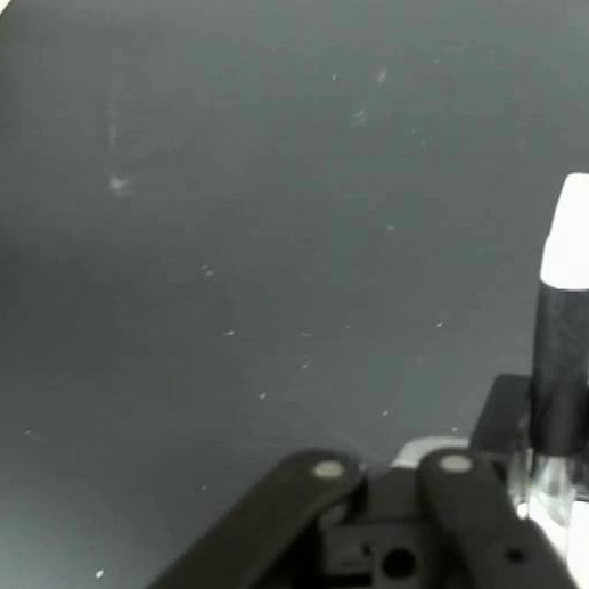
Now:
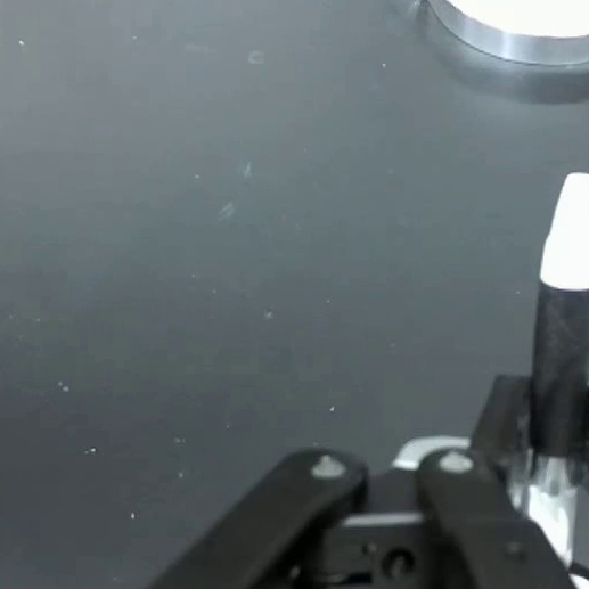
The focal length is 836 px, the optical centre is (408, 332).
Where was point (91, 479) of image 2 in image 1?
[230, 357]
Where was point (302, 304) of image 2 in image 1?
[422, 221]
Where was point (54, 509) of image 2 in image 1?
[198, 380]
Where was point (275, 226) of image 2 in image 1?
[403, 138]
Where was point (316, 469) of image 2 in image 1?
on the gripper
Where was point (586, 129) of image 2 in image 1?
out of view
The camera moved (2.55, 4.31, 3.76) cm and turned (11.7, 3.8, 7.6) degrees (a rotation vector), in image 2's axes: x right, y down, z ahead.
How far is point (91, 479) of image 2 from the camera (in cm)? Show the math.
In image 1: (230, 357)
Lens distortion: small
Without the rotation = (230, 357) rotated by (-11.7, -3.8, -7.6) degrees = (181, 561)
Parallax in x = 181 - 91 = 90 px
Pixels from centre = 181 - 408 = -227 px
Depth = (focal length · move right - pixels from centre · move ahead) / parallax = (836 · 2.55 - (-227) · 3.76) / 90 = (2131.8 - (-853.52)) / 90 = 2985.32 / 90 = 33.2 cm
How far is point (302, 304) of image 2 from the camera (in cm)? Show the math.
In image 1: (422, 221)
Lens distortion: small
Without the rotation = (422, 221) rotated by (-11.7, -3.8, -7.6) degrees = (363, 395)
Parallax in y = 395 - 304 = 91 px
Pixels from centre = 395 - 332 = 63 px
Depth = (focal length · move down - pixels from centre · move ahead) / parallax = (836 · 4.31 - 63 · 3.76) / 91 = (3603.16 - 236.88) / 91 = 3366.28 / 91 = 37.0 cm
